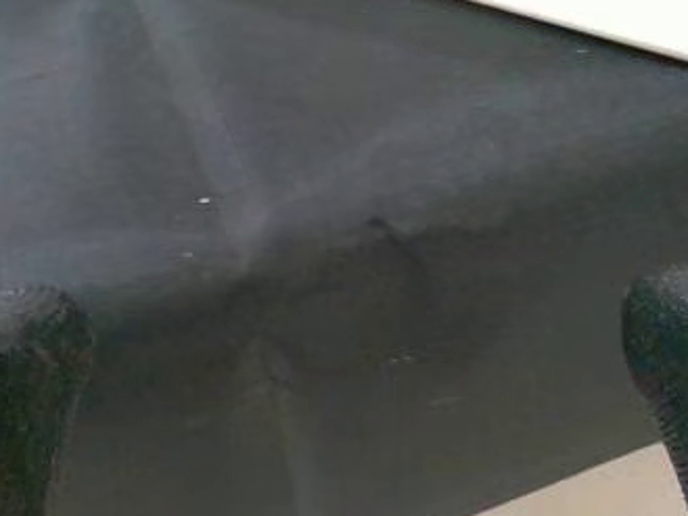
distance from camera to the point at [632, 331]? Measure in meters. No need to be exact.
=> 0.10 m
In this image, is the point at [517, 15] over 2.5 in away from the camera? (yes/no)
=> yes
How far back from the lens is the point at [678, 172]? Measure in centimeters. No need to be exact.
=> 14 cm
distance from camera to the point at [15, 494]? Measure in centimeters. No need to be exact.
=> 8 cm
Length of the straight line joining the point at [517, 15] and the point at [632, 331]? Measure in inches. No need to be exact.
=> 3 in
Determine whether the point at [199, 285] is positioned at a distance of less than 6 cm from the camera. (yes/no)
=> no
